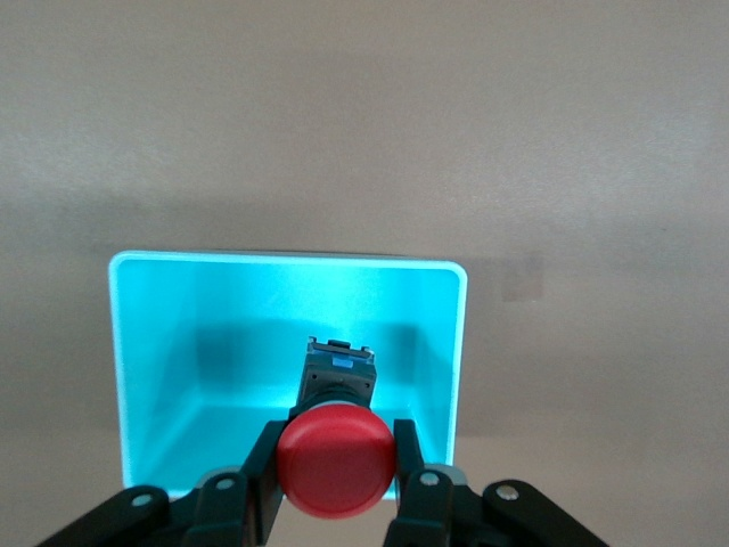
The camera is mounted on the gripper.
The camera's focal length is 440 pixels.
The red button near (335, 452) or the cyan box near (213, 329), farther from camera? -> The cyan box is deeper.
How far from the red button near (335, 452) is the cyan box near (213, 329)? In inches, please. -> Around 5.6 inches, point to point.
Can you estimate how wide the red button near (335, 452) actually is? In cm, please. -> Close to 3.6 centimeters.
